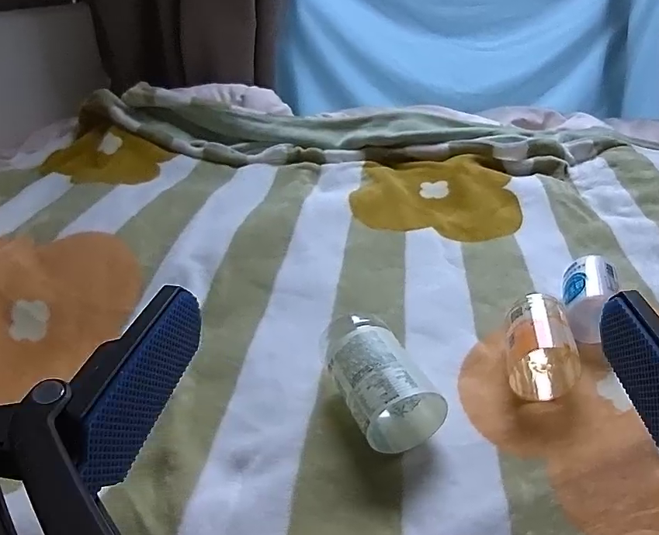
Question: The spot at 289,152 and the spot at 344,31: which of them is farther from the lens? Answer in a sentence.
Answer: It's the spot at 344,31.

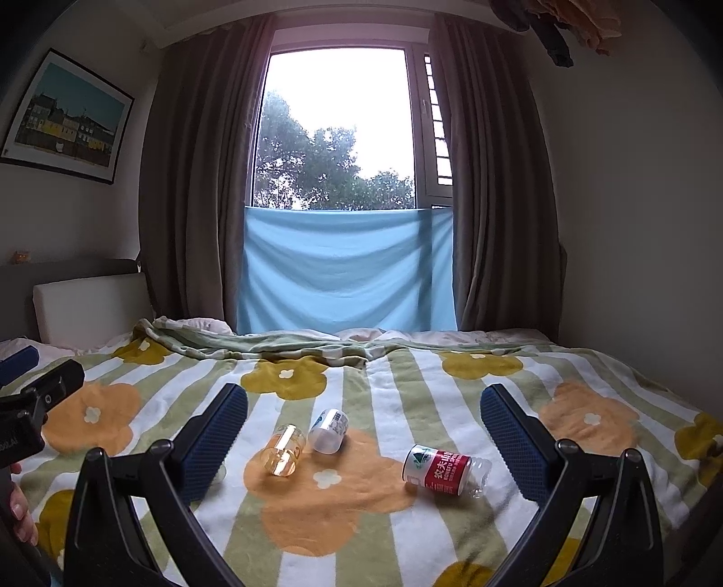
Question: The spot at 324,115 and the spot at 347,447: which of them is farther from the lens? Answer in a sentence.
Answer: It's the spot at 324,115.

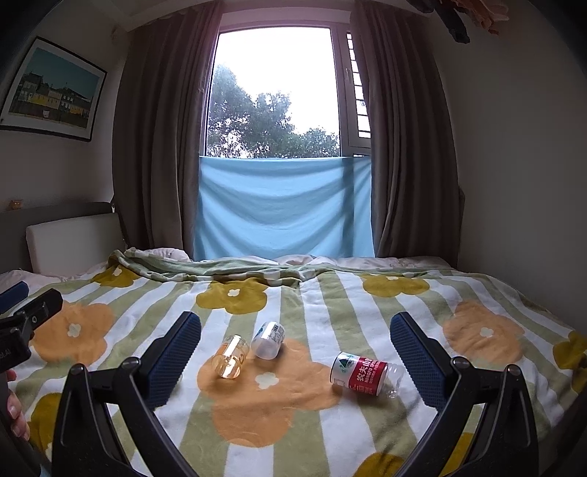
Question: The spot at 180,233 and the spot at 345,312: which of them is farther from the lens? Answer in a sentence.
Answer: It's the spot at 180,233.

